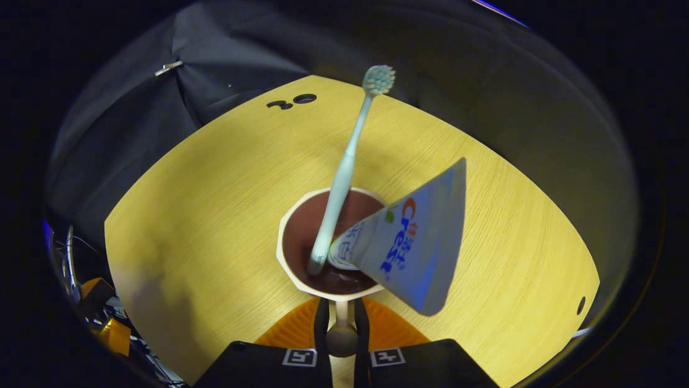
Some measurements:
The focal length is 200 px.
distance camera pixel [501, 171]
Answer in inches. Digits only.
10.3
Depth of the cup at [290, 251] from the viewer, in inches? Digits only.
4.1
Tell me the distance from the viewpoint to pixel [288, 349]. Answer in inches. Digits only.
2.2
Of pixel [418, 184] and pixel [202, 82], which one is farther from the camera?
pixel [202, 82]
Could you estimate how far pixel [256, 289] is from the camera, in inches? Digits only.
6.9
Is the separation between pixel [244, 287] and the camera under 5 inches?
Nope.
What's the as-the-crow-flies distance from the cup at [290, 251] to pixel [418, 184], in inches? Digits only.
7.8
